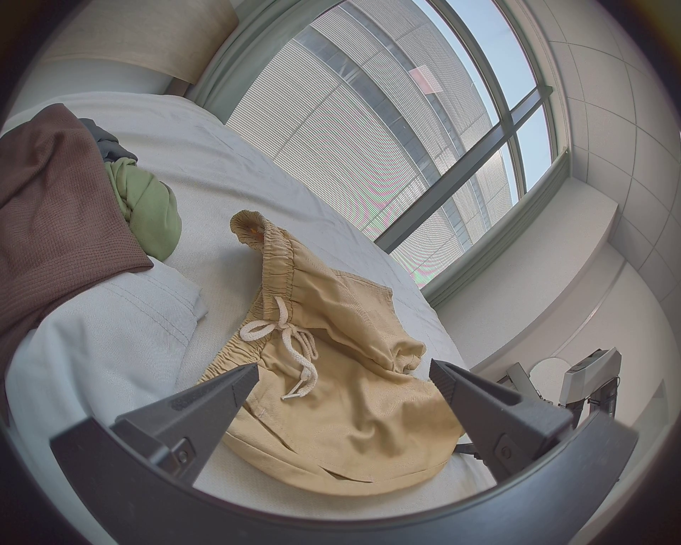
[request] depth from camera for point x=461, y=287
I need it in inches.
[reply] 67.6
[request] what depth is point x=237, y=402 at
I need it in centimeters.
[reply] 6.8
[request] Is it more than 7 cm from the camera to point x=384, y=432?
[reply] Yes
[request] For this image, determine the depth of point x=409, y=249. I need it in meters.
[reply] 1.515
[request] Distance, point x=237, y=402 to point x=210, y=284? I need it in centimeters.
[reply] 14.3
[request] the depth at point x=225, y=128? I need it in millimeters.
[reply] 611
